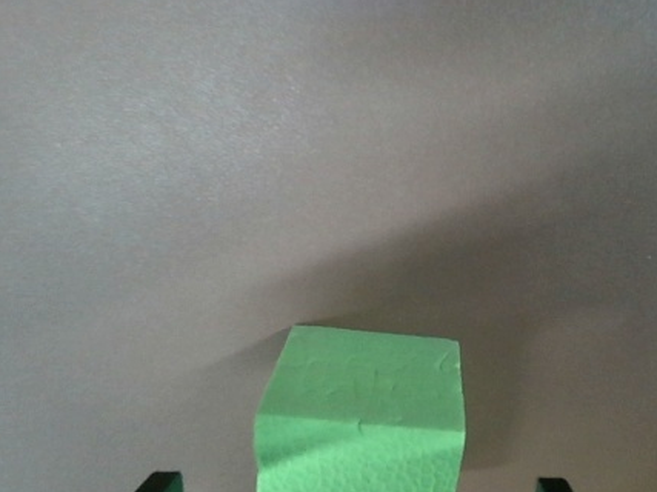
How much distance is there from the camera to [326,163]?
8.03 inches

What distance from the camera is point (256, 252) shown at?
0.708 ft

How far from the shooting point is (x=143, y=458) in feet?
0.81

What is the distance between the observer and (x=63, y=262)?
225 mm

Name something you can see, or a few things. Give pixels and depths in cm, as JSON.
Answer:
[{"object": "green block", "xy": [359, 458], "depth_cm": 16.5}]

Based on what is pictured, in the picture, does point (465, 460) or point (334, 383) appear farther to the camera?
point (465, 460)

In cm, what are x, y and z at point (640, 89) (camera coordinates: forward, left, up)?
(18.5, -10.1, 5.1)

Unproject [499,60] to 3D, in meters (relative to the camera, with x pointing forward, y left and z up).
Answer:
(0.188, -0.054, 0.059)

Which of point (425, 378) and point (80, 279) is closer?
point (425, 378)

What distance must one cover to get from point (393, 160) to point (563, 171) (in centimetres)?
5.8

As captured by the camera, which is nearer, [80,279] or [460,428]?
[460,428]

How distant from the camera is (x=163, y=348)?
23.1 cm

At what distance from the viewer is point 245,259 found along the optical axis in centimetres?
21.7

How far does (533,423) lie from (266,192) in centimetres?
13.4

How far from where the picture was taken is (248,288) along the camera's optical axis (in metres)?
0.22

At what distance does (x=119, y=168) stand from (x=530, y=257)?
14.5 cm

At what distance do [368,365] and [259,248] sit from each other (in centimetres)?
5.7

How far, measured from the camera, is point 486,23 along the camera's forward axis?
0.608ft
